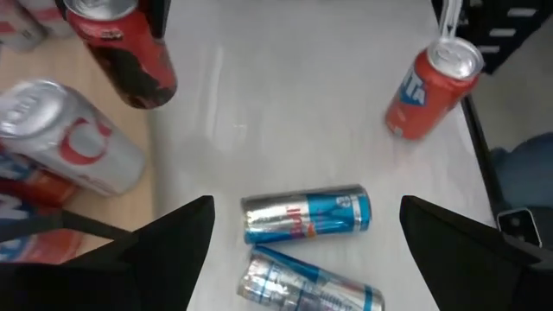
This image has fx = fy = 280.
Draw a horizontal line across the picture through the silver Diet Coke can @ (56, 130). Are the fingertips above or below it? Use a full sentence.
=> In the picture, the fingertips are below the silver Diet Coke can @ (56, 130).
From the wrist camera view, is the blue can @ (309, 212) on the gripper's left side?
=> no
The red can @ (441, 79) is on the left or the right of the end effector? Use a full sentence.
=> With the gripper as reference, the red can @ (441, 79) sits to the right.
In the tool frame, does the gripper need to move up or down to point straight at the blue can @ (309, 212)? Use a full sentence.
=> For pointing at the blue can @ (309, 212), the required vertical shift in the gripper's own frame is down.
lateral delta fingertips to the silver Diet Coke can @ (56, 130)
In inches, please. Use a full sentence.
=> Compared with the fingertips, the silver Diet Coke can @ (56, 130) sits off to the side by 7 in to the left.
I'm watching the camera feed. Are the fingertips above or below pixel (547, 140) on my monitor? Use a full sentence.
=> The fingertips appear below pixel (547, 140) in the camera image.
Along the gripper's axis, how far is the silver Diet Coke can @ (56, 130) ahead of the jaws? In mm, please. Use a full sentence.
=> The along-axis distance from the fingertips to the silver Diet Coke can @ (56, 130) works out to 99 mm.
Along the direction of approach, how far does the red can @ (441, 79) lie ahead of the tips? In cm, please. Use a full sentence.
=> Measured along the approach axis, the fingertips are short of the red can @ (441, 79) by 19 cm.
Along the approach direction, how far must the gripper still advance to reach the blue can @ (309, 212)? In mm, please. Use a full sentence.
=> Along the tool axis, the blue can @ (309, 212) sits beyond the tool tip by 154 mm.
